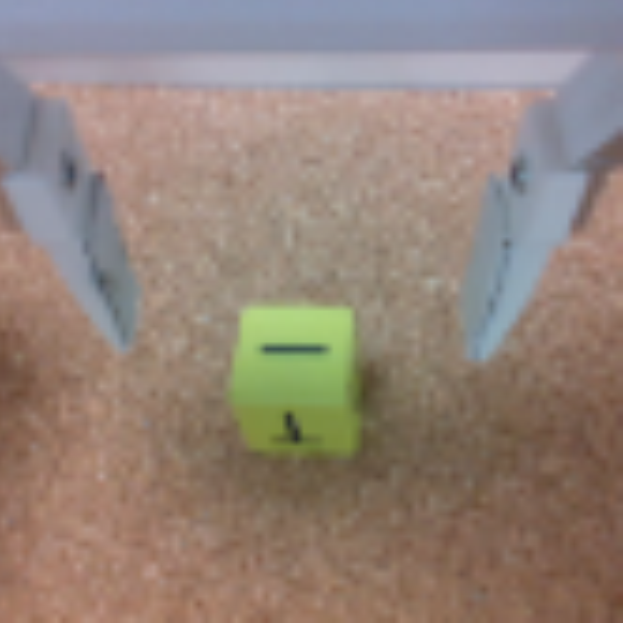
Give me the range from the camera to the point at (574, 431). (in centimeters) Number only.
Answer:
24.3
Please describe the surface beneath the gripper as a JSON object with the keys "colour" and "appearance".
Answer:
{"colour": "brown", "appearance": "speckled, resembling cork"}
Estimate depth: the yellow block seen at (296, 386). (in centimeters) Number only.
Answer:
22.0
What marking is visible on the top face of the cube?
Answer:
A short, dark straight line
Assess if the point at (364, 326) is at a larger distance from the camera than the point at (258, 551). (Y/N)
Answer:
Y
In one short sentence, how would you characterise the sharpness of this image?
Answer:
The image is rather blurry and lacks fine detail.
